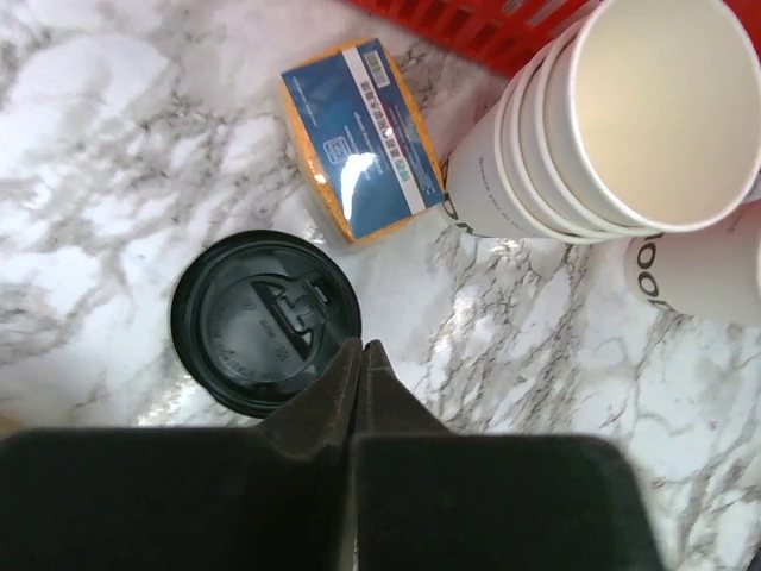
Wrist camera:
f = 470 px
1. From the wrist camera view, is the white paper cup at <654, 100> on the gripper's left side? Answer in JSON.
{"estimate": false}
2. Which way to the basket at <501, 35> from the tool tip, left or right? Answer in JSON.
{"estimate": "right"}
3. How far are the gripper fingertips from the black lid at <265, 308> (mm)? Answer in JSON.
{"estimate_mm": 110}
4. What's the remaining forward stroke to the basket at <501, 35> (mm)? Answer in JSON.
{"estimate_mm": 203}
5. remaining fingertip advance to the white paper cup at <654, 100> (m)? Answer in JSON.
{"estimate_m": 0.110}
